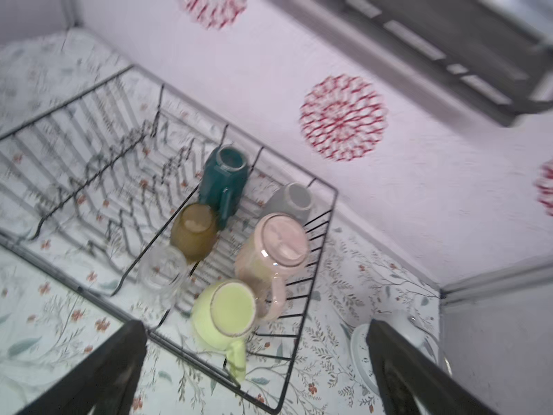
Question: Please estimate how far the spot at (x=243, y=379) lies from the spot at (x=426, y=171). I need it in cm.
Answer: 48.0 centimetres

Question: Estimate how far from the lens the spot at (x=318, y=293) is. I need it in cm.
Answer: 47.5 centimetres

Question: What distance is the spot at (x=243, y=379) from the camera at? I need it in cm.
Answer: 34.3 centimetres

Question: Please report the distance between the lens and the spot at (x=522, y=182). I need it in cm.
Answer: 43.3 centimetres

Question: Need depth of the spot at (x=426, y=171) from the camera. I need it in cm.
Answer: 48.5 centimetres

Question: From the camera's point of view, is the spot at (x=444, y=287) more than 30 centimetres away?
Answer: yes

